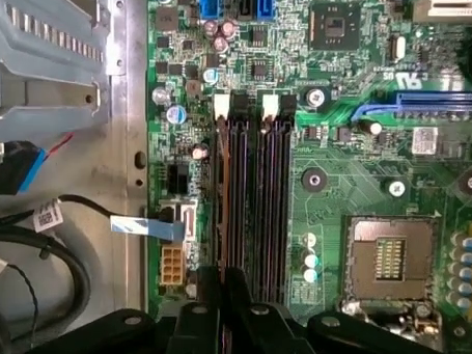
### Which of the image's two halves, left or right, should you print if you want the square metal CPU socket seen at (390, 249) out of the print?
Left.

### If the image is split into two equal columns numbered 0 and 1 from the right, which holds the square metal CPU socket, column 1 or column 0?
Column 0.

